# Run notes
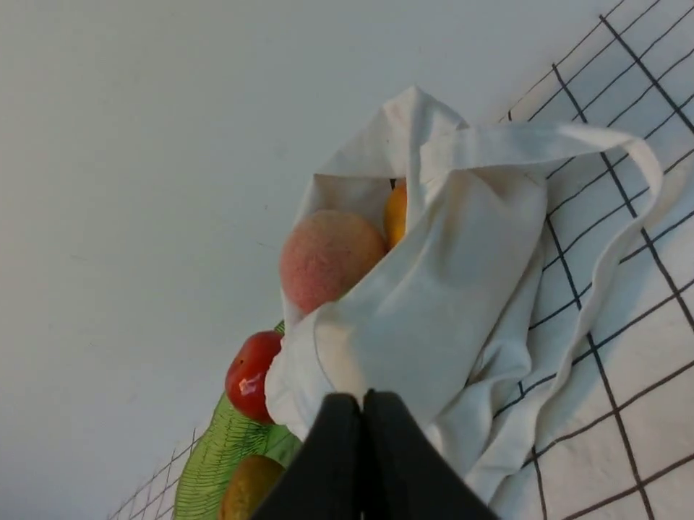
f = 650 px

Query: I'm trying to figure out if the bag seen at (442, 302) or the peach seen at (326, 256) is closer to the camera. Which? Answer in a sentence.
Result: In the depth comparison of the bag seen at (442, 302) and the peach seen at (326, 256), the closer one is the bag.
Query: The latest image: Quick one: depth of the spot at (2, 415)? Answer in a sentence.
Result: From where the picture was taken, the spot at (2, 415) is about 32.2 inches away.
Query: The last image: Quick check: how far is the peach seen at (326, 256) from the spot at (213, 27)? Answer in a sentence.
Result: A string stretched from the peach seen at (326, 256) to the spot at (213, 27) would measure 9.4 inches.
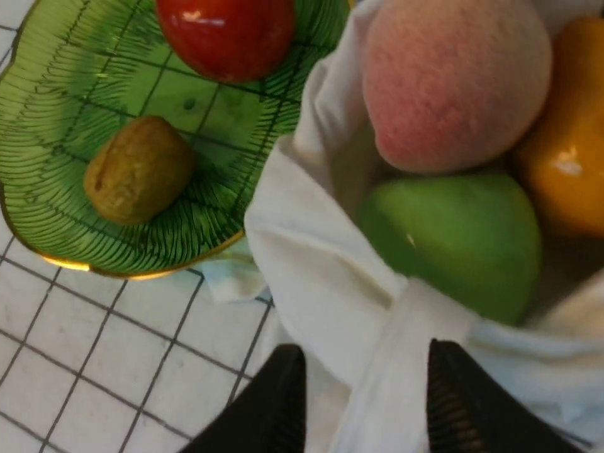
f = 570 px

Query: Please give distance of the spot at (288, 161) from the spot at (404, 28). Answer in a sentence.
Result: The Euclidean distance from the spot at (288, 161) to the spot at (404, 28) measures 2.8 inches.
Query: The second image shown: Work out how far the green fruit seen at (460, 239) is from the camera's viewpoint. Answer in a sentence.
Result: Along the camera's viewing axis, the green fruit seen at (460, 239) is 8.5 inches out.
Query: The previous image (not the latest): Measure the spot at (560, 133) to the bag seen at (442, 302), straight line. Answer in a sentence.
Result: A string stretched from the spot at (560, 133) to the bag seen at (442, 302) would measure 4.3 inches.
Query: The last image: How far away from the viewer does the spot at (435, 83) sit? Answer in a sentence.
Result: The spot at (435, 83) has a depth from the camera of 8.0 inches.
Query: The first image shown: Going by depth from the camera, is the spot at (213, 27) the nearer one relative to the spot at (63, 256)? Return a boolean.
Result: true
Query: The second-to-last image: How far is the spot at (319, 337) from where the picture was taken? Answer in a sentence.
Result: The spot at (319, 337) has a depth from the camera of 13.2 inches.
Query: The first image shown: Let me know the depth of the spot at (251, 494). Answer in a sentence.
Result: Relative to the camera, the spot at (251, 494) sits at a depth of 19.6 inches.
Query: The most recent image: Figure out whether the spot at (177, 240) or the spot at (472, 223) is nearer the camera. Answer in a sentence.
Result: When the spot at (472, 223) and the spot at (177, 240) are compared by distance to the camera, the closer is the spot at (472, 223).
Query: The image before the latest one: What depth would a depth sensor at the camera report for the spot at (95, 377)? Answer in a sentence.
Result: The camera sees the spot at (95, 377) at a depth of 30.6 inches.
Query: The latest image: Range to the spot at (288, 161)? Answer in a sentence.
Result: Measured from the camera, the spot at (288, 161) is 9.6 inches away.
